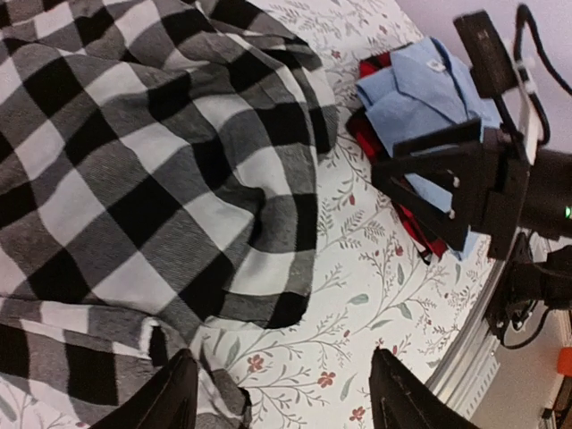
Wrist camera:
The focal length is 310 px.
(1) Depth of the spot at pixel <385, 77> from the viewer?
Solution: 28.6 cm
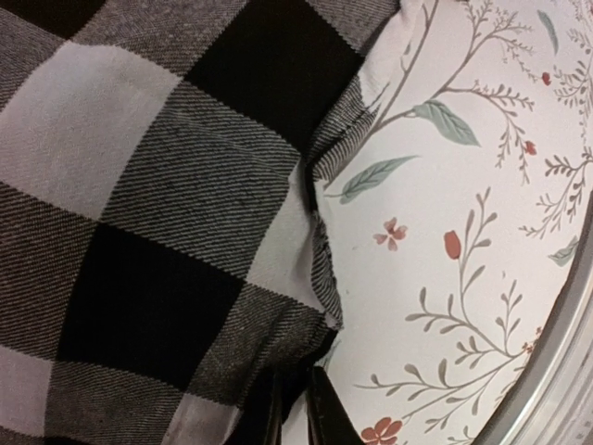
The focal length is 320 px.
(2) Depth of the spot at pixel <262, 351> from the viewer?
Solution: 8.9 cm
